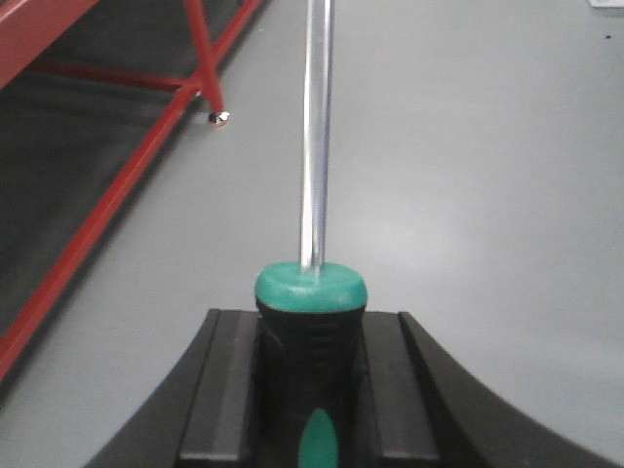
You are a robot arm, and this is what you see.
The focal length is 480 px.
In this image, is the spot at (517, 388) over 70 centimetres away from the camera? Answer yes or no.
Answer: yes
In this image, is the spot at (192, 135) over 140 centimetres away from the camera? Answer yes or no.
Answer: yes
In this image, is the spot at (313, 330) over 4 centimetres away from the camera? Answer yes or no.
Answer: yes
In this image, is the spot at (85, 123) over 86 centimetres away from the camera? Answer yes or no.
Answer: yes
